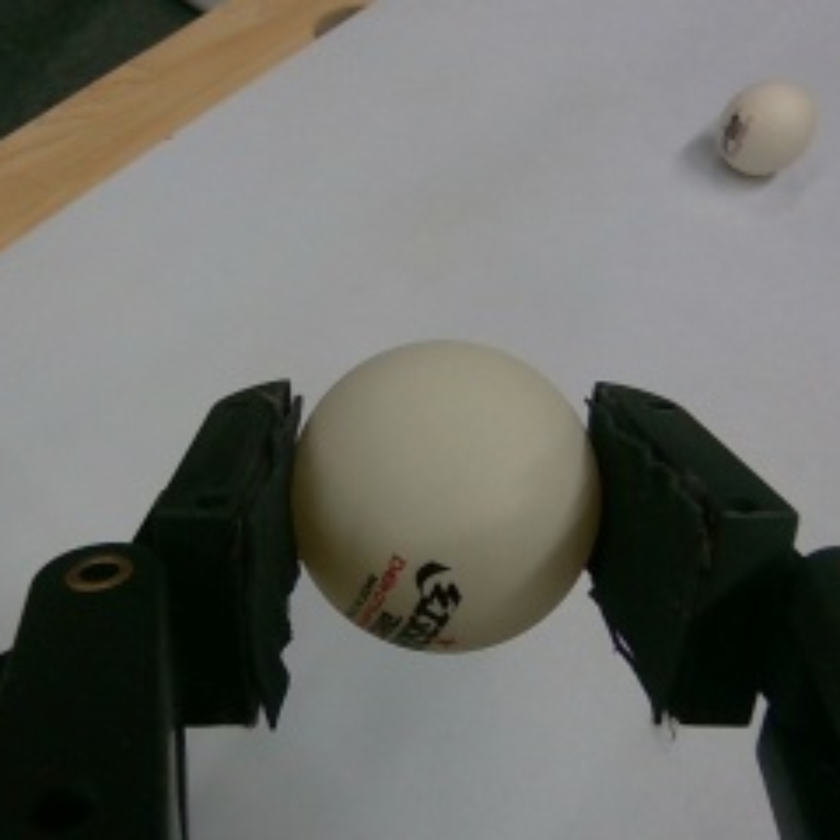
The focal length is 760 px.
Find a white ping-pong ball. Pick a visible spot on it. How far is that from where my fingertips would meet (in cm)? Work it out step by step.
Where the fingertips would meet: pixel (435, 471), depth ≈ 11.4 cm
White ping-pong ball: pixel (771, 113), depth ≈ 32.5 cm
Forward = object depth − fingertip depth = 32.5 − 11.4 = 21.1 cm
Right of the fingertips ≈ 16.3 cm
Down from the fingertips ≈ -14.0 cm
Total distance = √(forward² + right² + down²) = √(21.1² + 16.3² + (-14.0)²) = 30.1 cm
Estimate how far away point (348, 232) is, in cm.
34.6
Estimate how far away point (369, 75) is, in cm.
40.5
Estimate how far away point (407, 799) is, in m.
0.226
